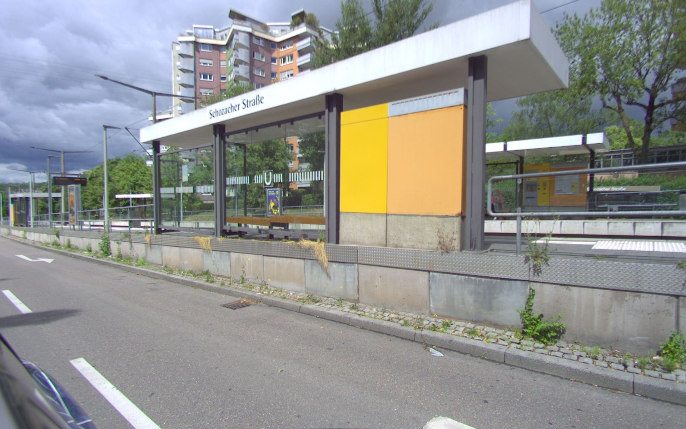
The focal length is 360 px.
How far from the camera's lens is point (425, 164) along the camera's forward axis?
471cm

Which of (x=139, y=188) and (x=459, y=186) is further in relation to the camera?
(x=139, y=188)

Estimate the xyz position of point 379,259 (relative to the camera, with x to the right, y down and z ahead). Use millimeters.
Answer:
(606, 654, 5179)

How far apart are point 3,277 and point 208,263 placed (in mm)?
6131

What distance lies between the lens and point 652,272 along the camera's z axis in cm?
320

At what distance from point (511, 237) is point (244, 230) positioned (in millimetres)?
5130

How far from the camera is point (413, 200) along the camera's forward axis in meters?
4.83

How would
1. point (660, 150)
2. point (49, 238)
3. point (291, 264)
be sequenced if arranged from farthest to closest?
point (660, 150)
point (49, 238)
point (291, 264)

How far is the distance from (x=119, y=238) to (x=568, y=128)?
35663 mm

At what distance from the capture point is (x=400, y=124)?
4.95 metres

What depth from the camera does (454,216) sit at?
14.7 feet

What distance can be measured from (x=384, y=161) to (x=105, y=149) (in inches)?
513

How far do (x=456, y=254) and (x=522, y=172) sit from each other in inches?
46.7

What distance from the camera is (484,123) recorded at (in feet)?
13.9

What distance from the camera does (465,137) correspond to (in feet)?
14.2

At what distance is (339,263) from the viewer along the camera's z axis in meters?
5.69

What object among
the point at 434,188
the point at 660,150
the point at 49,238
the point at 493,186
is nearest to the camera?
the point at 493,186

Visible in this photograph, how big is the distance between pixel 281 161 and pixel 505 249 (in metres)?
35.5

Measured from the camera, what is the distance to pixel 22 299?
678 centimetres

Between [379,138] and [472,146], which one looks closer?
[472,146]

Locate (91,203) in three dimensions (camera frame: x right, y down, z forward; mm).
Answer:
(-54628, -1993, 79091)

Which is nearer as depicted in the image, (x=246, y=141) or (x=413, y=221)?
(x=413, y=221)

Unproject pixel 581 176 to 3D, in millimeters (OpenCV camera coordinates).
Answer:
(8572, -1256, 12556)
